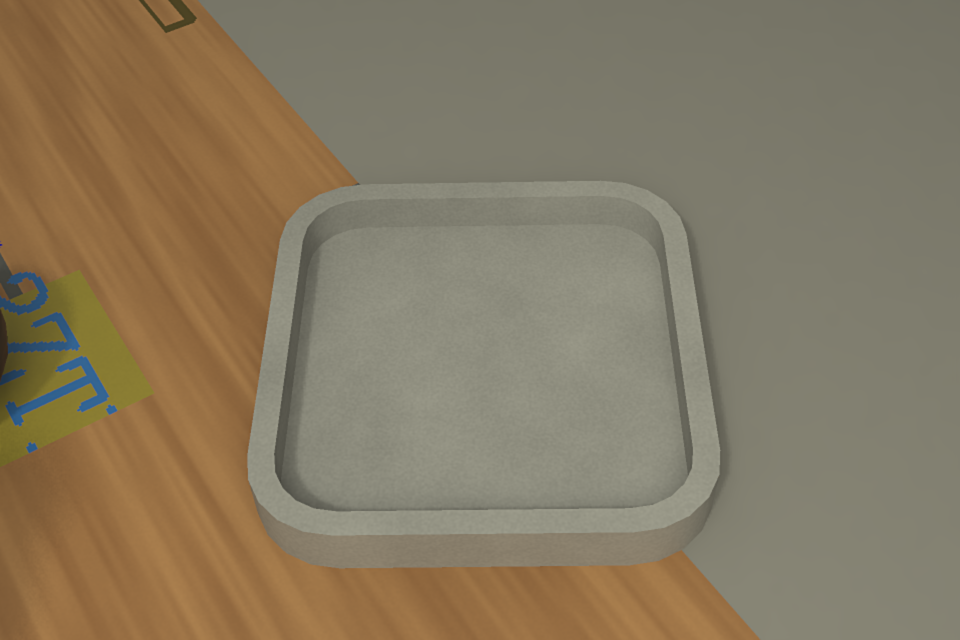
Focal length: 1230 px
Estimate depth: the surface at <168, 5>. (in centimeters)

About 38.1 centimetres.

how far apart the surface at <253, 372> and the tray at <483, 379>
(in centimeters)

Around 5.4 centimetres, point to point.

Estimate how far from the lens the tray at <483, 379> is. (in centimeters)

27.7 centimetres from the camera.

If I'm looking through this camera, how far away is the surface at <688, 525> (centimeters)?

Approximately 24.4 centimetres.

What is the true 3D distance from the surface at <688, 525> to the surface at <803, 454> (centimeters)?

Around 3.8 centimetres, point to point.

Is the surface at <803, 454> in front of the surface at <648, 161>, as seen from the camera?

yes

